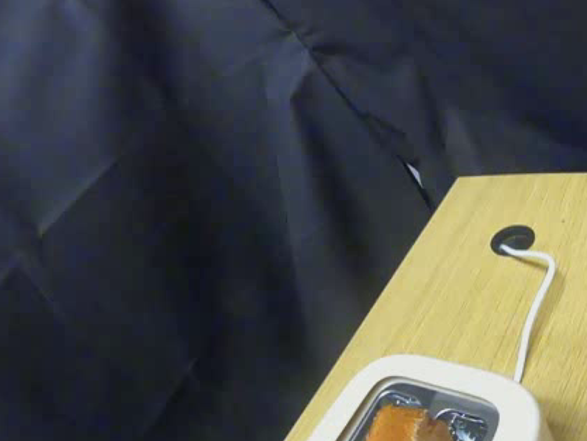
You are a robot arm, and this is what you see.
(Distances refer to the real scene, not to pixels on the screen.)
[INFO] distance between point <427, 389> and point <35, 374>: 680 mm
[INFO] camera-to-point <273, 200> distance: 905 mm
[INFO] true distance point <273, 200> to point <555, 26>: 612 mm
